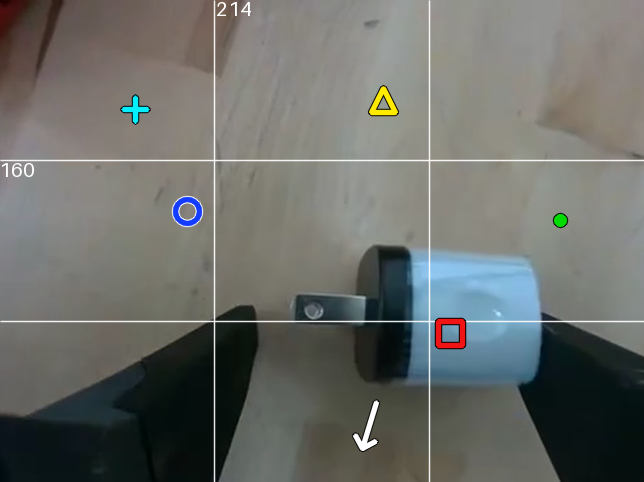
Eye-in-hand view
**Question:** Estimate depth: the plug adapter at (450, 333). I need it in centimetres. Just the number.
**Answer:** 8.8

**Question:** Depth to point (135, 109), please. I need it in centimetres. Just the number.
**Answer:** 11.6

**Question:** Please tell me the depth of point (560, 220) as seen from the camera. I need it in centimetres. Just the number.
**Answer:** 12.2

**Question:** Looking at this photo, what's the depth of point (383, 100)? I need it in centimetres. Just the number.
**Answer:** 12.2

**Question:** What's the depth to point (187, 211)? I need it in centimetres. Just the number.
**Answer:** 11.5

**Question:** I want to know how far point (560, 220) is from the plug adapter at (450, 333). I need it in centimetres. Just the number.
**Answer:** 6.0

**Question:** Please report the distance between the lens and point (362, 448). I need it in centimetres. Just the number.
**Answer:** 11.2

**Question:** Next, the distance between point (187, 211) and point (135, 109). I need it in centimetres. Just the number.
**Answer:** 3.0

